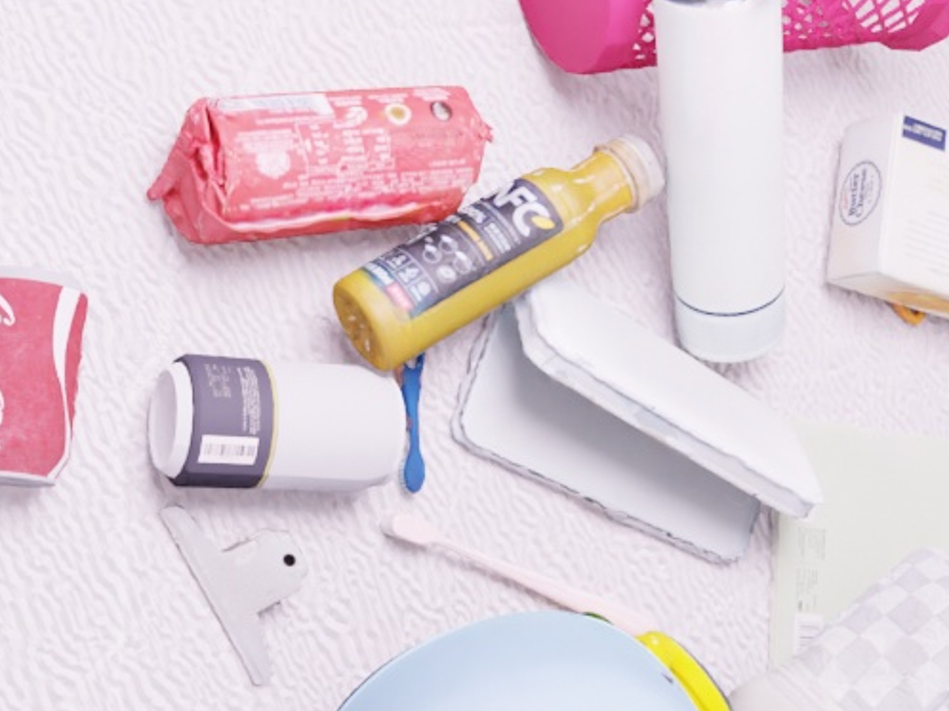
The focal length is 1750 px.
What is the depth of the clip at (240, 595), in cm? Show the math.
Edge pixels: (168, 505), (267, 683)
True size ≈ 10.2 cm
Size in the image = √((267 - 168)² + (683 - 505)²) = 204 px
Depth = focal length · true size / size in the image = 1750 · 10.2 / 204 = 87.5 cm
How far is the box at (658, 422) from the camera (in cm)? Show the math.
Edge pixels: (474, 345), (815, 506)
True size ≈ 21.4 cm
Size in the image = √((815 - 474)² + (506 - 345)²) = 377 px
Depth = focal length · true size / size in the image = 1750 · 21.4 / 377 = 99.3 cm
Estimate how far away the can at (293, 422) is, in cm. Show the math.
Edge pixels: (148, 419), (406, 429)
True size ≈ 12.9 cm
Size in the image = √((406 - 148)² + (429 - 419)²) = 258 px
Depth = focal length · true size / size in the image = 1750 · 12.9 / 258 = 87.5 cm
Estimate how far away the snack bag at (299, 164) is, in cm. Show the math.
Edge pixels: (159, 173), (484, 153)
True size ≈ 16.6 cm
Size in the image = √((484 - 159)² + (173 - 153)²) = 326 px
Depth = focal length · true size / size in the image = 1750 · 16.6 / 326 = 89.1 cm
